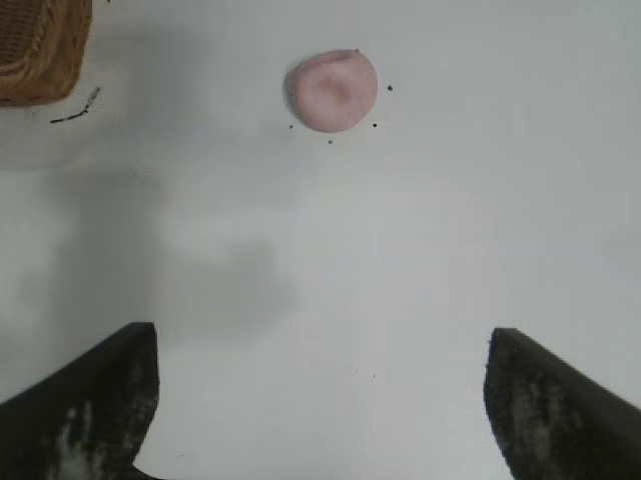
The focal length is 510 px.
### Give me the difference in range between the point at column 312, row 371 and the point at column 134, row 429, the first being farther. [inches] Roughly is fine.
10

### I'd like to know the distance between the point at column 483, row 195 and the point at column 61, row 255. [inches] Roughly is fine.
12

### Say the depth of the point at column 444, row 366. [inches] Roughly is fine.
14

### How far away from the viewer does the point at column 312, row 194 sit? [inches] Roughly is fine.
15

